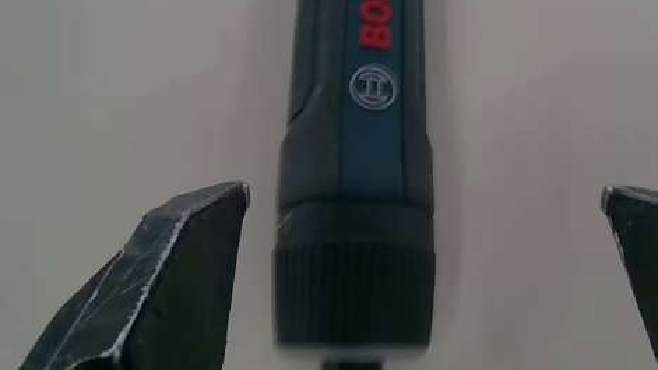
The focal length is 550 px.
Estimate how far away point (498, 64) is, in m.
0.164
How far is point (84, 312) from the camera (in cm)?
6.1
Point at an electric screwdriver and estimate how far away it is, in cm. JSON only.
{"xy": [354, 246], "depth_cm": 11.3}
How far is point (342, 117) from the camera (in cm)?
12.6
